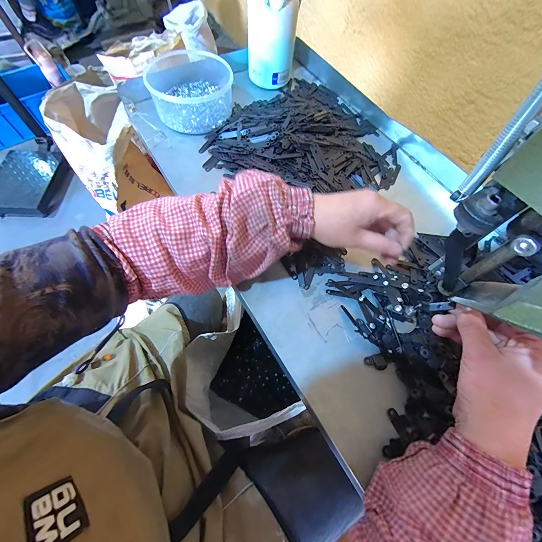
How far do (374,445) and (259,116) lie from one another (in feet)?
1.712

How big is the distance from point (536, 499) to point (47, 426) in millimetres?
441

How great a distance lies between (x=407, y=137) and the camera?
19.05 inches

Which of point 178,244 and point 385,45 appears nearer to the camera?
point 178,244

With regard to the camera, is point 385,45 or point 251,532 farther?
point 385,45

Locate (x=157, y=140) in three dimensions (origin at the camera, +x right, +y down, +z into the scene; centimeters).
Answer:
(-20.5, -23.6, 47.8)

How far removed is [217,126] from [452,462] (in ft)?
1.863

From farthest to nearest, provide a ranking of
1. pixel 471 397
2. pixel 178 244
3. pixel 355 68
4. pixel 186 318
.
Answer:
1. pixel 355 68
2. pixel 186 318
3. pixel 178 244
4. pixel 471 397

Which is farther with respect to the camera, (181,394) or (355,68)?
(355,68)

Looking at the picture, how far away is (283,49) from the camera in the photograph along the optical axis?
1.639ft

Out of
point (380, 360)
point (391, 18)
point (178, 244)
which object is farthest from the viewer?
point (391, 18)

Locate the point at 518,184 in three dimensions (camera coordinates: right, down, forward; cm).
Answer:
(12.7, -4.4, 13.6)

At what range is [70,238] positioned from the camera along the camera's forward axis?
250mm

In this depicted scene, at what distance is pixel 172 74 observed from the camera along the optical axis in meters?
0.510

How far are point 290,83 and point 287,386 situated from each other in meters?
0.733

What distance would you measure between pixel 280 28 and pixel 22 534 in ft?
2.240

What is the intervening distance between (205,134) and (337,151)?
0.782 ft

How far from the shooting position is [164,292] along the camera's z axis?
310 mm

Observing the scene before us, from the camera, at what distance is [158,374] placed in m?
0.492

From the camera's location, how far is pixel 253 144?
456mm

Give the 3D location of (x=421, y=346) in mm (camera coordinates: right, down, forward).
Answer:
(181, 90, 318)

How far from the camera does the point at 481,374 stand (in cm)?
22.1

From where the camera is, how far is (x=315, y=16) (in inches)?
55.74
